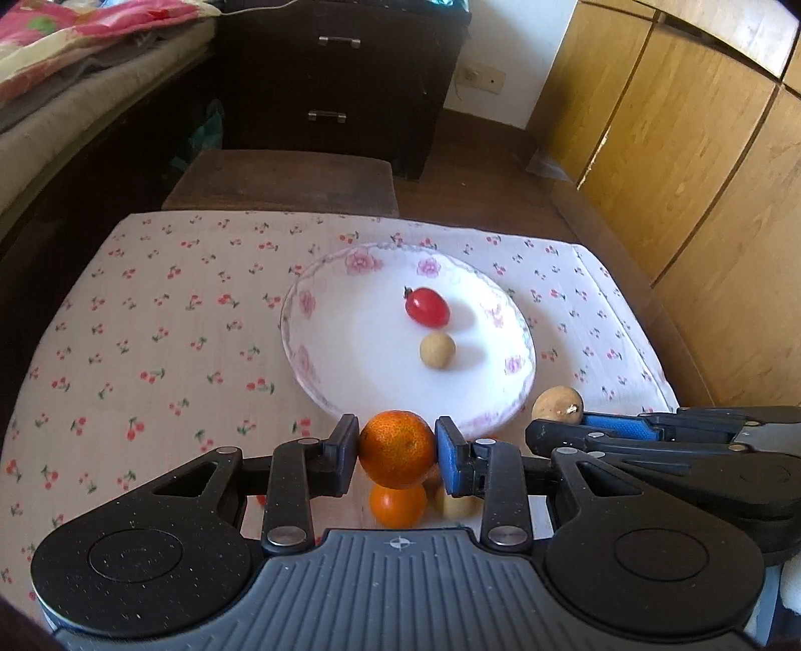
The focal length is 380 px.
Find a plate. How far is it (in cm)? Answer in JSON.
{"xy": [351, 340], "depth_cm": 27.3}
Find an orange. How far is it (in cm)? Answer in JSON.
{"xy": [396, 443], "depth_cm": 13.4}
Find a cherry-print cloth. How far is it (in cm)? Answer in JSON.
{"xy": [159, 362], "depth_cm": 22.8}
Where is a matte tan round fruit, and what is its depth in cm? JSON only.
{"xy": [560, 403], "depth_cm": 17.9}
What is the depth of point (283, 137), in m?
0.796
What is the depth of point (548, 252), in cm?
41.5
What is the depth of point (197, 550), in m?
0.052
